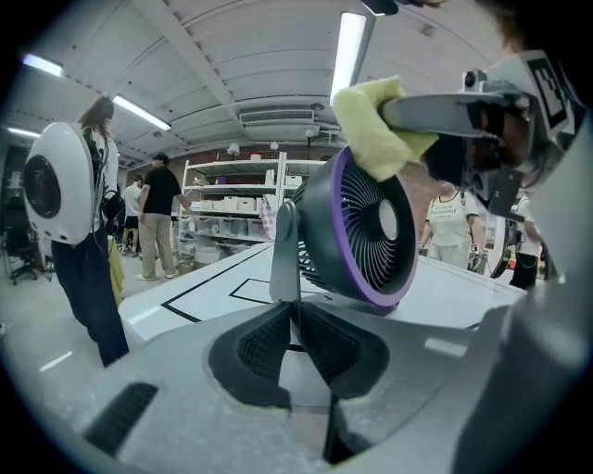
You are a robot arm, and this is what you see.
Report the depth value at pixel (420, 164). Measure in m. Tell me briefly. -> Approximately 2.52 metres.
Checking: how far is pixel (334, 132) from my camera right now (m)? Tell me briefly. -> Depth: 2.20 metres.
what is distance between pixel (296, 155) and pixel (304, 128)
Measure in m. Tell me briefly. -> They're about 0.64 metres apart.
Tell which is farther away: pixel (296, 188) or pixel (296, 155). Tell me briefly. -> The farther one is pixel (296, 155).
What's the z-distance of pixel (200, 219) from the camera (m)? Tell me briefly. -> It's 2.16 metres away.
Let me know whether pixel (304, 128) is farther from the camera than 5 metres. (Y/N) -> N
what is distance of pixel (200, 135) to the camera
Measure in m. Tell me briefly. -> I'd estimate 2.65 metres.
